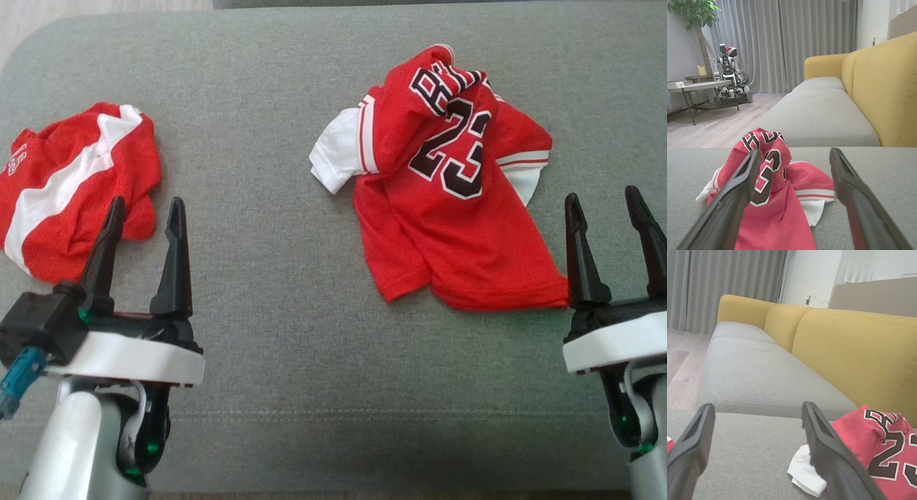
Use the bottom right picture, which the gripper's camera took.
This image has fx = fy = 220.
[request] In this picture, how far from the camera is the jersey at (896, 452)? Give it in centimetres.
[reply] about 32.5 cm
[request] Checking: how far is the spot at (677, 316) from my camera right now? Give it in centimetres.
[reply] about 342.6 cm
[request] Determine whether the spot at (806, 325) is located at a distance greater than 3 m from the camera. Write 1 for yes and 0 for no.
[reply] 0
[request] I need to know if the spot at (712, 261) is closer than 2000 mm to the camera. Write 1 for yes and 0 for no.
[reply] 0
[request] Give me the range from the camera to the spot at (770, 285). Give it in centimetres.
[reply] about 371.8 cm
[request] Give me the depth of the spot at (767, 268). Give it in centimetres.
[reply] about 363.1 cm
